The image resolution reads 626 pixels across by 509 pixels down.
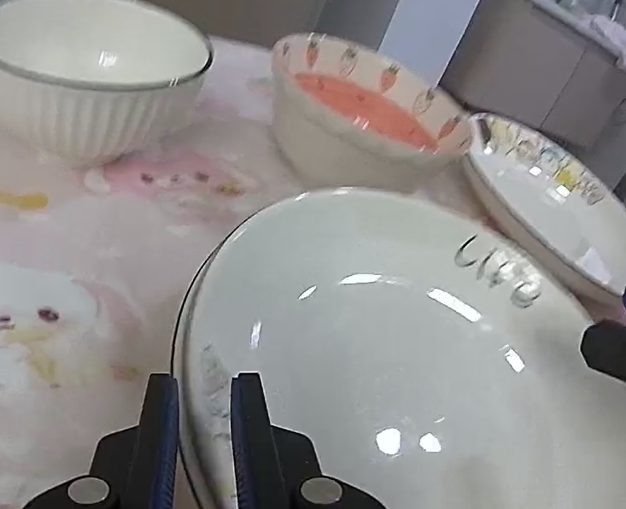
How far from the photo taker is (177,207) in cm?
23.7

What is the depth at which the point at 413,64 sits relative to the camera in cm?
143.9

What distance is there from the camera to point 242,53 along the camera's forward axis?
0.392 m

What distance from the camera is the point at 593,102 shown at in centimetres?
169.6

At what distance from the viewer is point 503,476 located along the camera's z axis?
7.70 inches

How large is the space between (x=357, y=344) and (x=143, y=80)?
6.75 inches

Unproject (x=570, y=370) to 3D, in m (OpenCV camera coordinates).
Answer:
(0.124, 0.053, 0.224)

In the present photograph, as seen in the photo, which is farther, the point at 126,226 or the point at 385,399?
the point at 126,226

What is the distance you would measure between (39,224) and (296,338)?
4.58 inches

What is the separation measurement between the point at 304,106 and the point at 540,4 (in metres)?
1.489

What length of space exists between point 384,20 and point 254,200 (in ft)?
4.197

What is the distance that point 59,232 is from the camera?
0.198 m

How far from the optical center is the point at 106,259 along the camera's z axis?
0.199m

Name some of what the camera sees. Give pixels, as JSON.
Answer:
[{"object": "pink carrot bowl", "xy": [363, 117]}, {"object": "white ribbed bowl", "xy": [90, 74]}]

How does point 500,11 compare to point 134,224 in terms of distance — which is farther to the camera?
point 500,11

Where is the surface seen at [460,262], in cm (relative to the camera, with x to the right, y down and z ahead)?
(7.1, 0.4, 24.3)

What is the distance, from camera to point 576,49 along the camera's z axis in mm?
1502

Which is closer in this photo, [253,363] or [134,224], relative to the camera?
[253,363]
